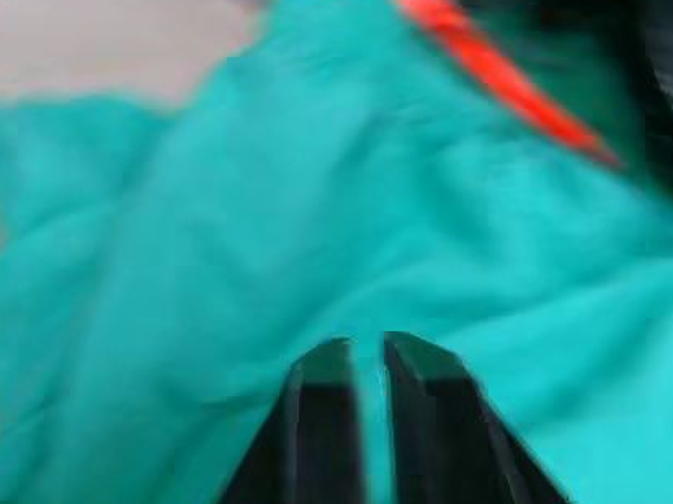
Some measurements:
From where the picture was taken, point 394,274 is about 0.139m away.
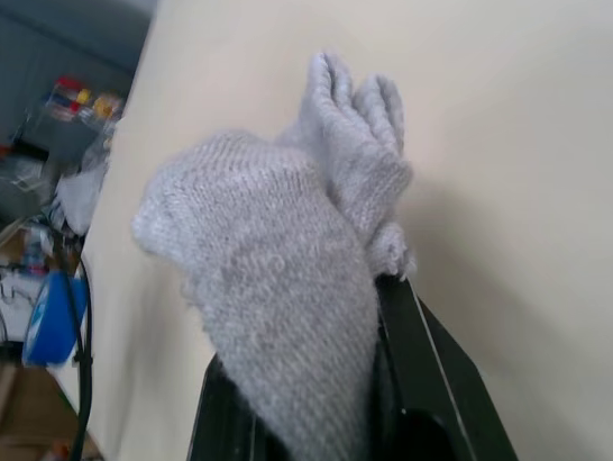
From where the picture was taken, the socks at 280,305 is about 0.058m away.
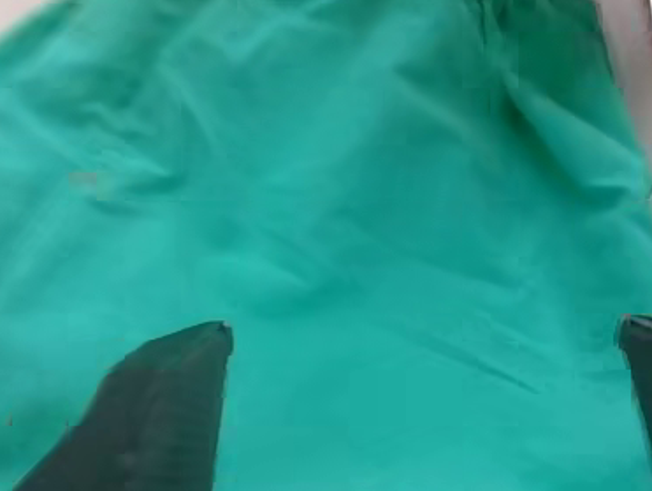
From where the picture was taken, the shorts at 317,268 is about 0.209m away.
